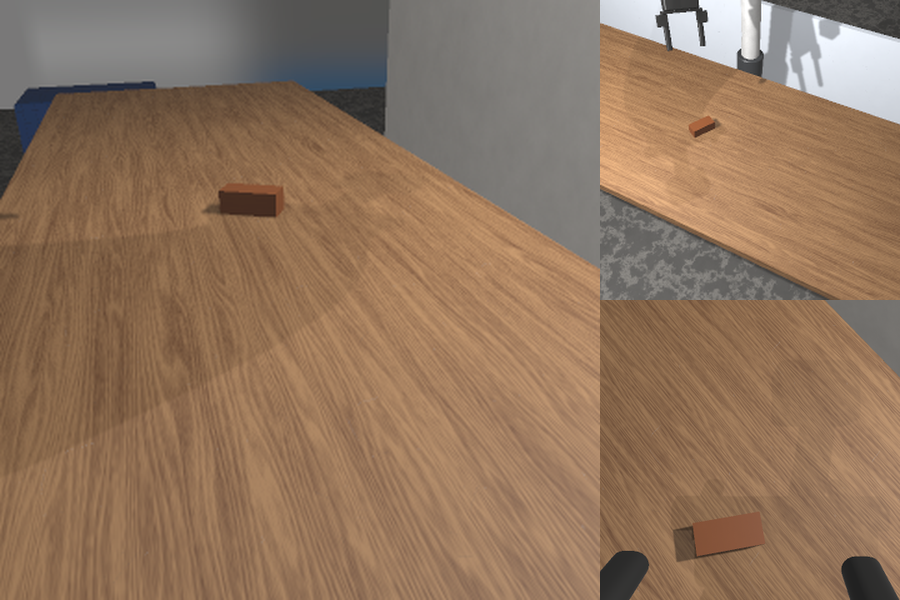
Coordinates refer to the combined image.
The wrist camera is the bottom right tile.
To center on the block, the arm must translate left.
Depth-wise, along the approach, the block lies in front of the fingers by 21 centimetres.
